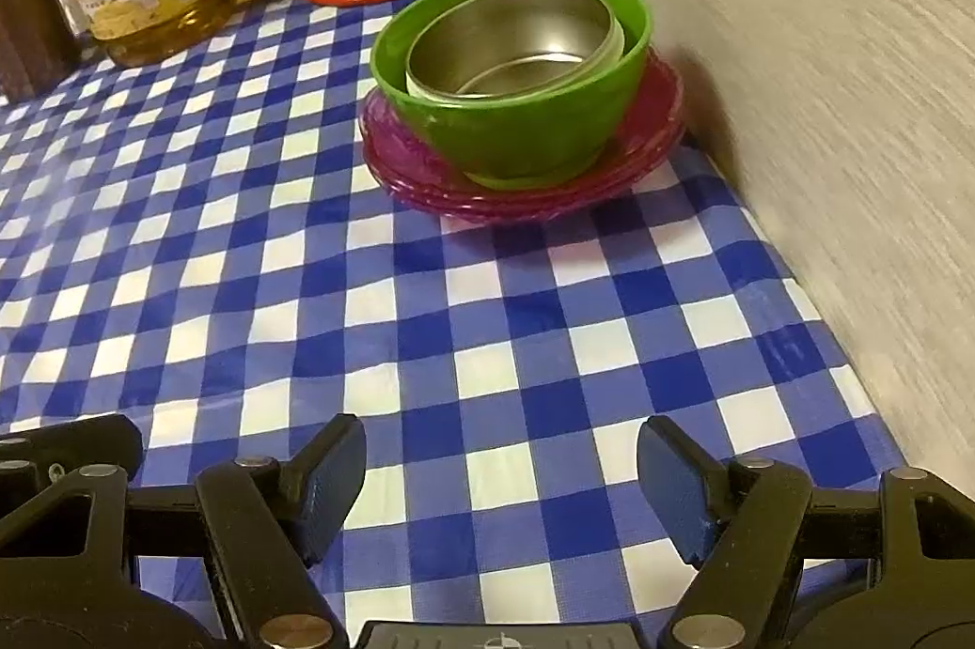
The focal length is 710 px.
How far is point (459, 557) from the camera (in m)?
0.282
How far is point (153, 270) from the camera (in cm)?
44.4
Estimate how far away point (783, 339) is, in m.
0.333
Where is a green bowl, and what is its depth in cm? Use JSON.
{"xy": [542, 139], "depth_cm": 35.2}
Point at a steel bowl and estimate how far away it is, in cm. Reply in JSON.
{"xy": [511, 42], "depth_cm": 42.5}
